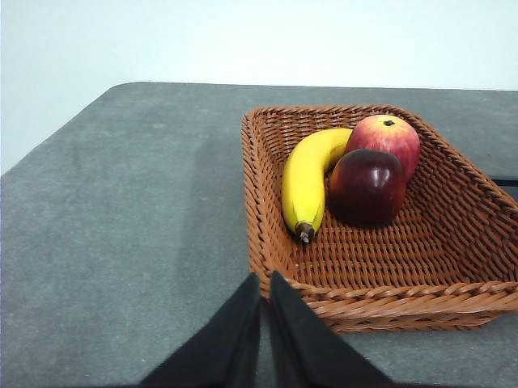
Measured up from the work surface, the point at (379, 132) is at 7.4cm.
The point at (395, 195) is 4.8cm above the work surface.
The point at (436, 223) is 1.7cm above the work surface.
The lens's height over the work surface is 20.6cm.
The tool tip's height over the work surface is 11.4cm.
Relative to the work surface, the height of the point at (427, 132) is 6.2cm.
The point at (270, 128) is 4.4cm above the work surface.
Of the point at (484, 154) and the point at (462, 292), the point at (462, 292) is higher.
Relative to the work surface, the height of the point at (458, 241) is 2.1cm.
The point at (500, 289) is 6.0cm above the work surface.
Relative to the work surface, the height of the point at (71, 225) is 0.0cm.
